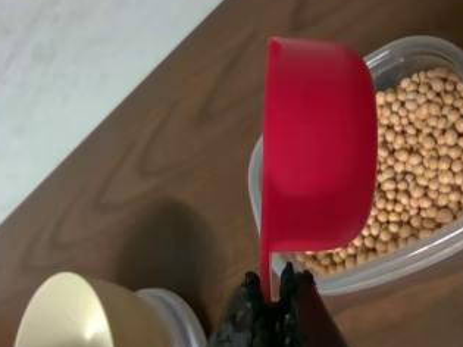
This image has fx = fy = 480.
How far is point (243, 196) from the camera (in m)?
0.422
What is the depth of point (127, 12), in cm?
47.8
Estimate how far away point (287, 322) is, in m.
0.078
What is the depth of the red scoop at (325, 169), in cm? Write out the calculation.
Real span ≈ 2.3 cm
Edge pixels: (262, 167), (375, 172)
Span in the image = √((375 − 262)² + (172 − 167)²) = 113 px
Distance from the camera = focal length × real span ÷ span in the image = 480 × 2.3 ÷ 113 = 9.8 cm
